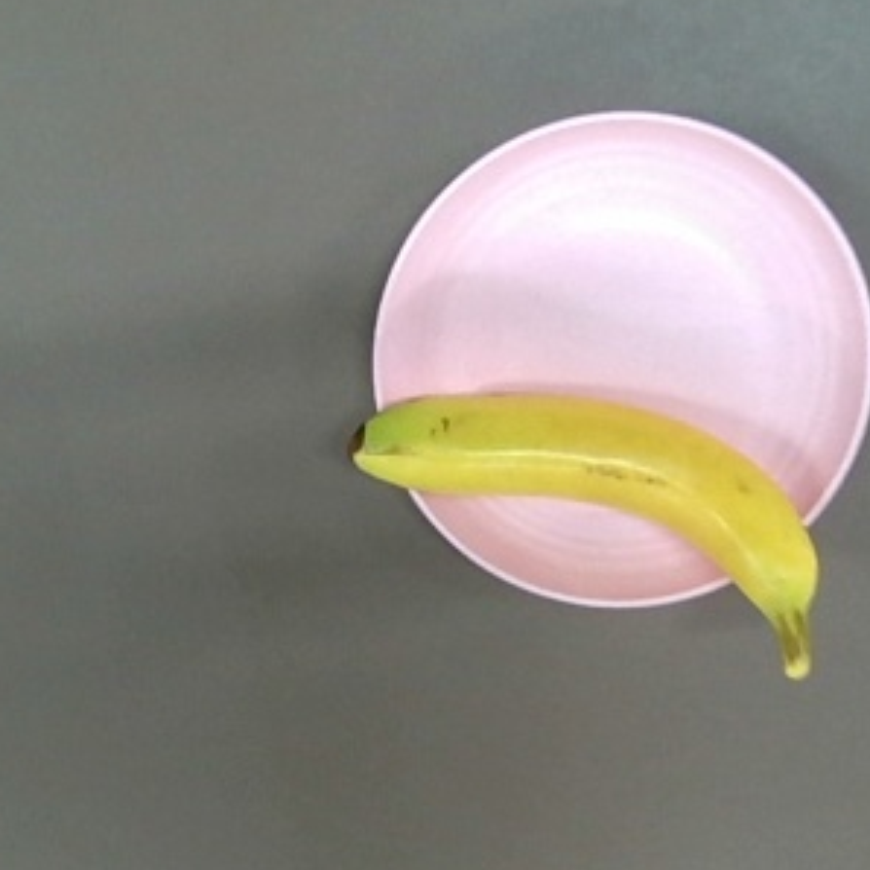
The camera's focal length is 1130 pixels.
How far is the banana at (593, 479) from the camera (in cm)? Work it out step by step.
Real size ≈ 16.9 cm
Edge pixels: (420, 397), (815, 586)
Size in pixels = sqrt((815 - 420)^2 + (586 - 397)^2) = 438 px
Depth = focal length * real size / size in pixels = 1130 * 16.9 / 438 = 43.6 cm
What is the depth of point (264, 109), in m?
0.451
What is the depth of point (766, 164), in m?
0.422
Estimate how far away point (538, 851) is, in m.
0.548
